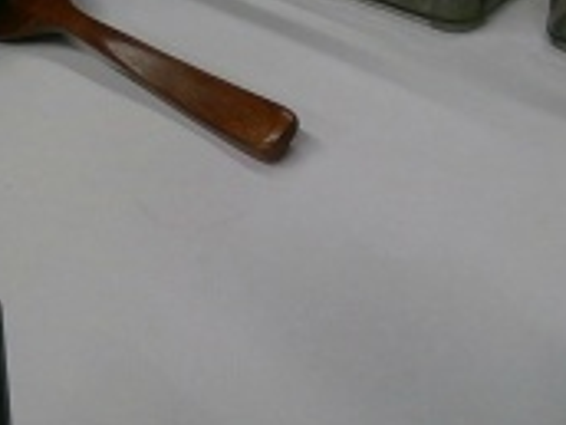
The spot at pixel (x=327, y=93) lies at roughly 8.7 inches from the camera.
The distance from the camera to the spot at pixel (x=133, y=360) is 6.3 inches.
Looking at the spot at pixel (x=547, y=74) and the spot at pixel (x=258, y=34), the camera sits closer to the spot at pixel (x=547, y=74).
Comparing the spot at pixel (x=439, y=380) and the spot at pixel (x=442, y=70), the more distant object is the spot at pixel (x=442, y=70).
Relative to the camera, the spot at pixel (x=120, y=377) sits at a depth of 6.2 inches.
